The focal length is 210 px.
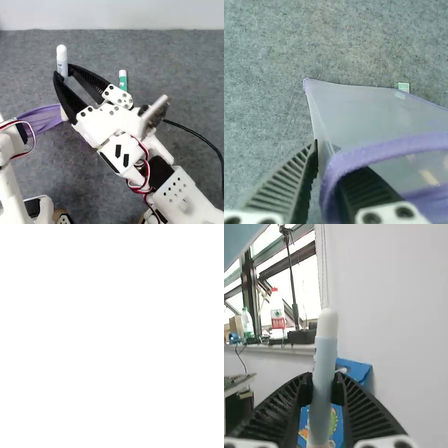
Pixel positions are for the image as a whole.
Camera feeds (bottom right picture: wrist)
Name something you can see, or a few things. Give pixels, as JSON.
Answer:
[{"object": "marker", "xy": [323, 359]}]

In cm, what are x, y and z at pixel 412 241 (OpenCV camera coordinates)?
(17.2, -21.2, 48.2)

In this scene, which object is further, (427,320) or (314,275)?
(314,275)

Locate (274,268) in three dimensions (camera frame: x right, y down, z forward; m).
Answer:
(-0.376, -0.418, 1.327)

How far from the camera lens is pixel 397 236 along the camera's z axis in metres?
0.51

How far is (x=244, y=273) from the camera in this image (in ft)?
5.20

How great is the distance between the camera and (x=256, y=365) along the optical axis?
1155mm

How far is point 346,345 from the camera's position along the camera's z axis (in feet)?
2.13

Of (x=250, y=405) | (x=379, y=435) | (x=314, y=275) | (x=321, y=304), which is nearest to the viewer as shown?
(x=379, y=435)

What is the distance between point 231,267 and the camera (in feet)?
5.83

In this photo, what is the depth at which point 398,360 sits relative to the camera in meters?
0.52

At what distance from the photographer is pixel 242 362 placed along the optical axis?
1.31 metres

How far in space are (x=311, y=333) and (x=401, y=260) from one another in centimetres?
40.7

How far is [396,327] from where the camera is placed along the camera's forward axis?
522 mm

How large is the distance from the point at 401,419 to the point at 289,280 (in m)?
0.99

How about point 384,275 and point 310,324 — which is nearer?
point 384,275

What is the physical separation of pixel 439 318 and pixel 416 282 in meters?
0.10

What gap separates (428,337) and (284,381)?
667mm
